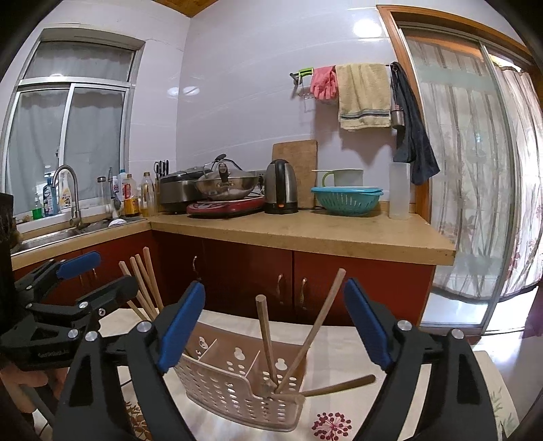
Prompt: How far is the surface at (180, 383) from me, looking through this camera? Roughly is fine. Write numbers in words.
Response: Ten inches.

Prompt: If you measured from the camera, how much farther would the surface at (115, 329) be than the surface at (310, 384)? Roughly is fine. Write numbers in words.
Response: Four inches.

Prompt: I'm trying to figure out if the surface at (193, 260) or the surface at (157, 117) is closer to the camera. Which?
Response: The surface at (193, 260).

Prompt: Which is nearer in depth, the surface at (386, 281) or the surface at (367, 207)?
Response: The surface at (386, 281).

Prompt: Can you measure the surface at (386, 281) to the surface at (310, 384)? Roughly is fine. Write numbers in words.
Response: Twelve inches.

